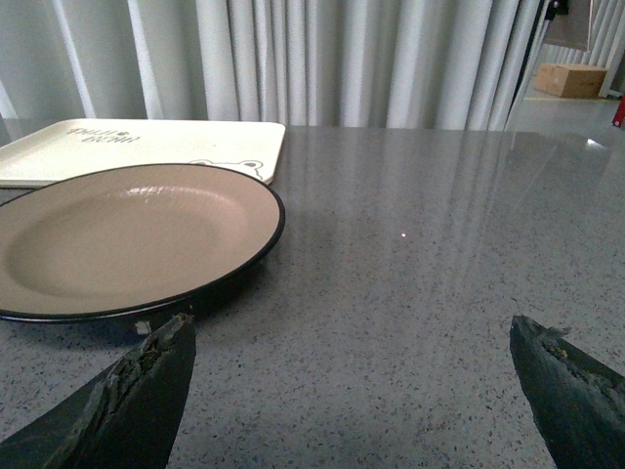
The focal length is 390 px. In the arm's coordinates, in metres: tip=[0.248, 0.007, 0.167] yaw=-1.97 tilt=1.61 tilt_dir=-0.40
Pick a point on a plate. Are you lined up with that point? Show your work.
Plate: pixel (124, 241)
Spot straight below the gripper: below the image
Offset right in the image ~ -0.164 m
Offset up in the image ~ 0.200 m
Image right, in the arm's axes = (cos(yaw), sin(yaw)) = (cos(-1.97), sin(-1.97)) = (-0.389, -0.921)
Image up, in the arm's axes = (-sin(yaw), cos(yaw)) = (0.921, -0.389)
Move = offset right * image right + offset up * image up = -0.164 * (-0.389, -0.921) + 0.200 * (0.921, -0.389) = (0.248, 0.073) m
Target = tip + move = (0.248, 0.007) + (0.248, 0.073) = (0.496, 0.080) m
Length of the move = sqrt(0.248**2 + 0.073**2) = 0.259 m
Lined up (within 0.02 m)? 0.259 >= 0.02, so no
